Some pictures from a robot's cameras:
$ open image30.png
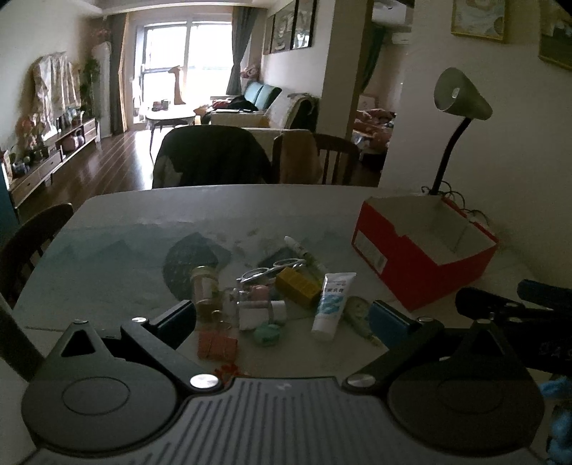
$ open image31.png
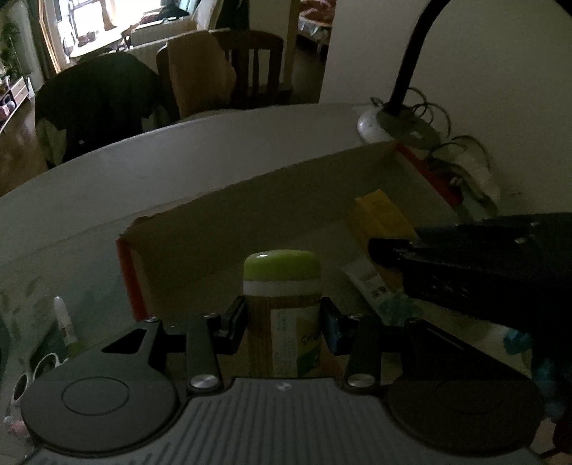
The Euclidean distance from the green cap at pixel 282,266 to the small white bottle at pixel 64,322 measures 0.252 m.
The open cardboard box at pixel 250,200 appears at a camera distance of 0.207 m.
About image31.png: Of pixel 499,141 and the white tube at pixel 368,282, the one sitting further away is pixel 499,141.
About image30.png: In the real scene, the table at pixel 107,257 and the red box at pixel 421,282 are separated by 0.553 m, point to point.
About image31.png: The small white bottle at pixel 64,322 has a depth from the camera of 0.200 m.
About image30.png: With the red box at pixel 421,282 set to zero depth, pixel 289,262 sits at 0.093 m.
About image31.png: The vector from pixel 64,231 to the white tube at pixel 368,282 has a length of 0.383 m.
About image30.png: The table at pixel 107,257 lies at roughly 0.426 m from the camera.
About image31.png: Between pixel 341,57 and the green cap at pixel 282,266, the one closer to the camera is the green cap at pixel 282,266.
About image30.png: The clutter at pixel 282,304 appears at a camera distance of 0.354 m.
